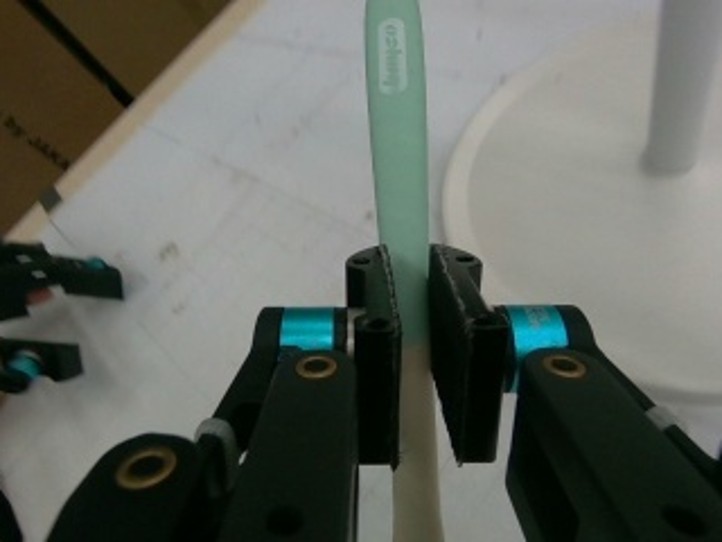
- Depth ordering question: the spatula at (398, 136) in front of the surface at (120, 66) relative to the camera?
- Yes.
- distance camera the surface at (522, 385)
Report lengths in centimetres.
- 6.9 centimetres or so.
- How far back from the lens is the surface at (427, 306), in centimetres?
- It's roughly 9.6 centimetres from the lens.
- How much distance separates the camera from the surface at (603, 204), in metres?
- It's about 0.218 metres away.
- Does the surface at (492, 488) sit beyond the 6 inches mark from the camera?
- Yes.
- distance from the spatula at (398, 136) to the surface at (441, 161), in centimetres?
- Roughly 19.5 centimetres in a straight line.
